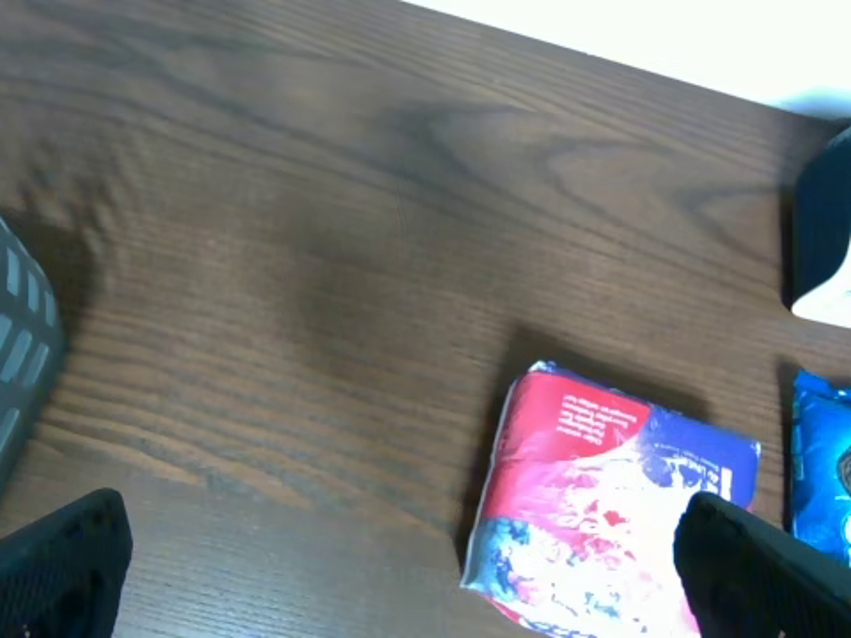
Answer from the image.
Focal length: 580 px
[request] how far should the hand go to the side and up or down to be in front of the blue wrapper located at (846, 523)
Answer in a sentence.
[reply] Move 25.1 cm to the right and 17.2 cm down to align with the blue wrapper located at (846, 523).
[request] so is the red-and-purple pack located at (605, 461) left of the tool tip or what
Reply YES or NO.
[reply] NO
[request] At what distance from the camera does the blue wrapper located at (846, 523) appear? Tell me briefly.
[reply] About 32.1 cm.
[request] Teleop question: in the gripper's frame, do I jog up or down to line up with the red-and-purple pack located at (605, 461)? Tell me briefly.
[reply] It's down in the gripper's frame.
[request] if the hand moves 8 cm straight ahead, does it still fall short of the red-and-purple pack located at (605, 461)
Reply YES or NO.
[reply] YES
